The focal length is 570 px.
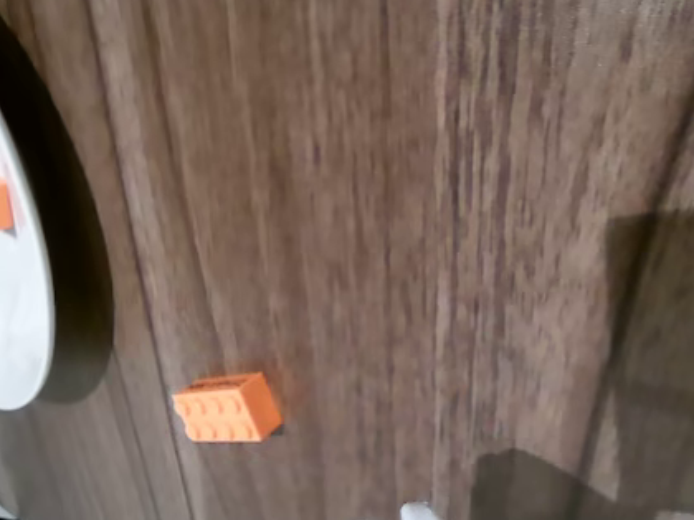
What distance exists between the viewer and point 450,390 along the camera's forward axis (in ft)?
0.439

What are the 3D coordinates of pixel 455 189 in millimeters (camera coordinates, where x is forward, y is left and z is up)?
(118, -22, 14)

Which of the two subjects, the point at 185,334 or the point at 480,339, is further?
the point at 185,334

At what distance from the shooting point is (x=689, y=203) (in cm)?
9.6

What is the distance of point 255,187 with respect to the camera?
150 millimetres

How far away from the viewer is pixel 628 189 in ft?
0.330

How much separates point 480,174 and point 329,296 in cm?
5.1

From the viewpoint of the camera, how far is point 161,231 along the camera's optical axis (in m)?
0.179

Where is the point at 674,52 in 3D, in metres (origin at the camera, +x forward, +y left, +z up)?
(0.092, -0.049, 0.031)

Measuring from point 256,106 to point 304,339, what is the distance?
62 millimetres

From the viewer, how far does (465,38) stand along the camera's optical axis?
109 millimetres

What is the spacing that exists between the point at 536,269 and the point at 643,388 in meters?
0.030

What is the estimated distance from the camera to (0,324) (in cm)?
24.5

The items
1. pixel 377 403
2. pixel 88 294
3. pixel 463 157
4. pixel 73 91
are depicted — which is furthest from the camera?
pixel 88 294

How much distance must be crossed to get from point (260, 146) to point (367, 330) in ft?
0.174

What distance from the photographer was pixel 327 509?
0.573ft

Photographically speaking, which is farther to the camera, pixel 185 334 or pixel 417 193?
pixel 185 334

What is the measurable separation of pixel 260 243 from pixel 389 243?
4.1cm

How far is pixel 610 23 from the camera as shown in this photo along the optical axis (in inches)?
3.75

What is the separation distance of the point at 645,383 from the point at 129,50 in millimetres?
149

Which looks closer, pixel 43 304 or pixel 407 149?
pixel 407 149

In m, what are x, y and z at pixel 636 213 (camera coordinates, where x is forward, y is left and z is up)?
(0.101, -0.049, 0.008)

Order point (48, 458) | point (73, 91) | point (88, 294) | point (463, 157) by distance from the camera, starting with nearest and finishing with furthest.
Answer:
1. point (463, 157)
2. point (73, 91)
3. point (88, 294)
4. point (48, 458)
